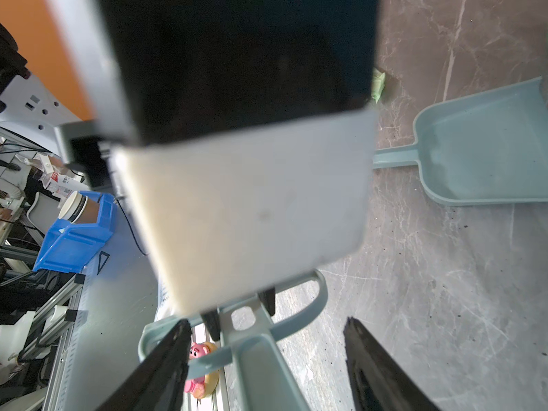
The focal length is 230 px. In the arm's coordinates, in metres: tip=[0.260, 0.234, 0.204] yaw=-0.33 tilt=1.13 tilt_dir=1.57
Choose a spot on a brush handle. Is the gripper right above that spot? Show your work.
Brush handle: pixel (263, 369)
Going straight down, the gripper lands at: (281, 332)
Offset right in the image ≈ -0.001 m
Offset up in the image ≈ -0.012 m
Image right, in the arm's axes = (cos(yaw), sin(yaw)) = (cos(-0.33), sin(-0.33)) = (0.946, -0.324)
Image up, in the arm's axes = (-sin(yaw), cos(yaw)) = (0.324, 0.946)
Move = offset right × image right + offset up × image up = -0.001 × (0.946, -0.324) + (-0.012) × (0.324, 0.946) = (-0.005, -0.011) m
New position = tip + move = (0.260, 0.234) + (-0.005, -0.011) = (0.255, 0.223) m
Length of the move = √((-0.005)² + (-0.011)²) = 0.012 m
Lined up (within 0.02 m)? 0.012 < 0.02, so yes
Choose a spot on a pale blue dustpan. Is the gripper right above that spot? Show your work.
Pale blue dustpan: pixel (501, 142)
Going straight down, the gripper lands at: (281, 332)
Offset right in the image ≈ 0.167 m
Offset up in the image ≈ 0.162 m
Image right, in the arm's axes = (cos(yaw), sin(yaw)) = (cos(-0.33), sin(-0.33)) = (0.946, -0.324)
Image up, in the arm's axes = (-sin(yaw), cos(yaw)) = (0.324, 0.946)
Move = offset right × image right + offset up × image up = 0.167 × (0.946, -0.324) + 0.162 × (0.324, 0.946) = (0.210, 0.099) m
New position = tip + move = (0.260, 0.234) + (0.210, 0.099) = (0.470, 0.333) m
Length of the move = √(0.210² + 0.099²) = 0.232 m
Lined up (within 0.02 m)? 0.232 ≥ 0.02, so no
